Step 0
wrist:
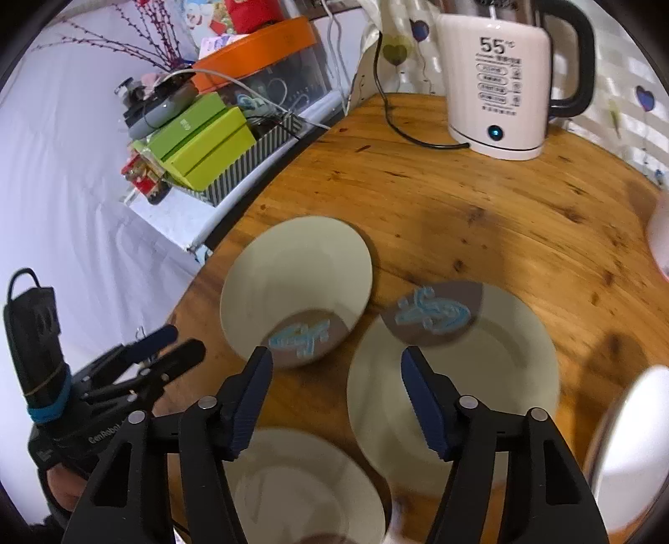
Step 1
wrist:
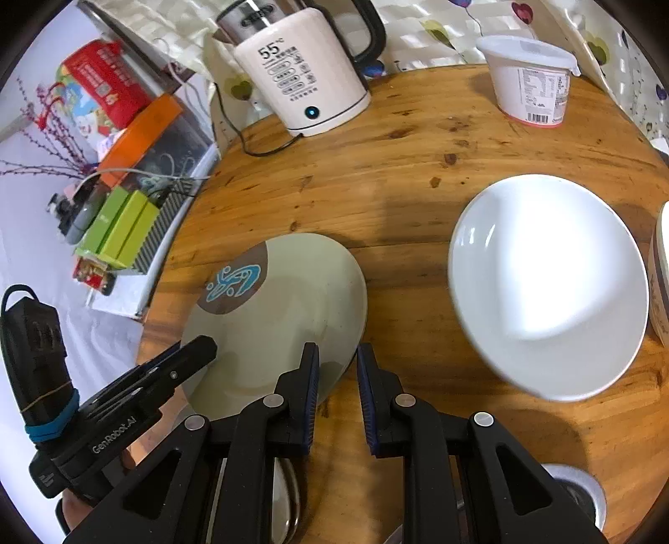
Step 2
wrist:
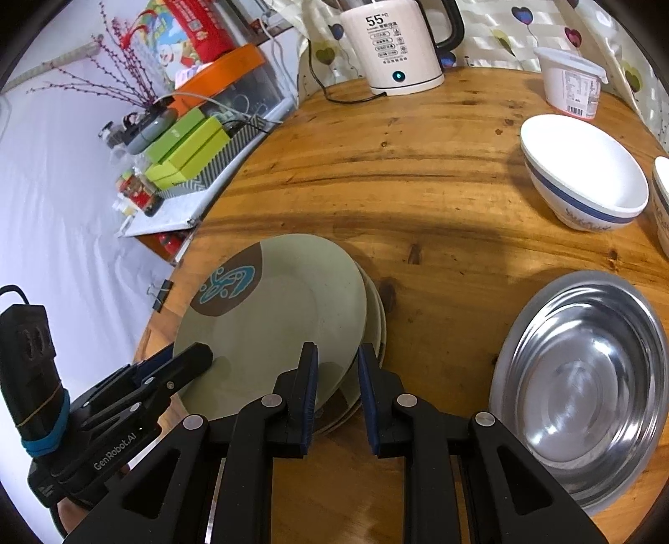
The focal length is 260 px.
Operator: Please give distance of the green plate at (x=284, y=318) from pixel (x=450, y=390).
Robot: 0.118 metres
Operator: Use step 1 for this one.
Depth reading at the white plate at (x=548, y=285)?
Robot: 0.109 metres
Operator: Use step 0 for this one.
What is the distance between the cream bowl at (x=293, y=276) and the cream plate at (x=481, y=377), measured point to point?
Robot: 0.181 metres
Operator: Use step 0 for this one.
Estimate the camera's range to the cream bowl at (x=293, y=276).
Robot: 0.238 metres
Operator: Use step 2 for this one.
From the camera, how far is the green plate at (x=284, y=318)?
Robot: 0.174 metres
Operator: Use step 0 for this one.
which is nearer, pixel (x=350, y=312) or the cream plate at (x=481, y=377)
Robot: the cream plate at (x=481, y=377)
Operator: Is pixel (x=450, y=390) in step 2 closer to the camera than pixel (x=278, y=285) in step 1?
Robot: yes
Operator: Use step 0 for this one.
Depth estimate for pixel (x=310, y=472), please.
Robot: 0.151 metres
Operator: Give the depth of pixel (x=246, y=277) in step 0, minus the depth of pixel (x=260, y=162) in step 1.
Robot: -0.108 metres
